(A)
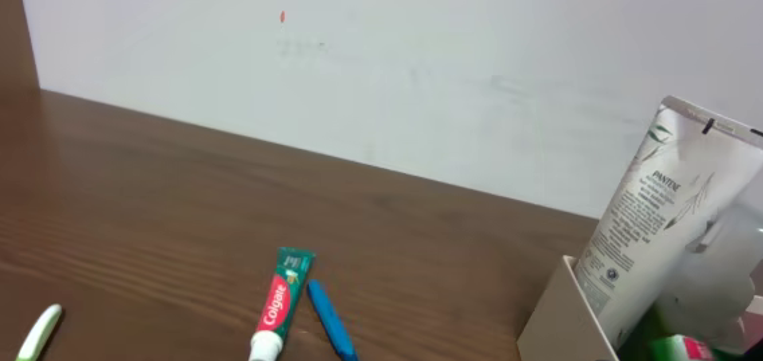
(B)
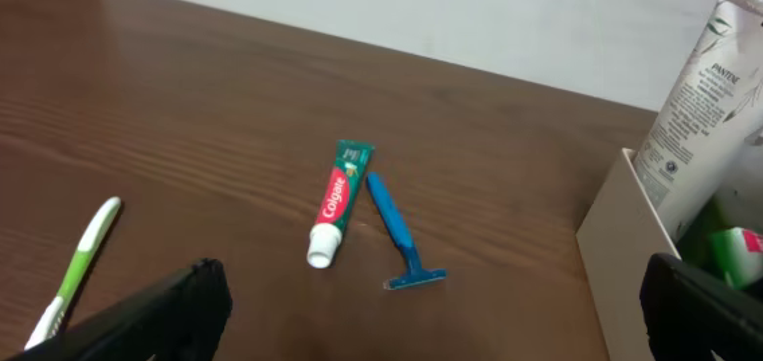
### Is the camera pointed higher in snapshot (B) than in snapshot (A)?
no

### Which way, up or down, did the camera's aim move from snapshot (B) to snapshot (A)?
up

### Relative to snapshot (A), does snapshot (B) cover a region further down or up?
down

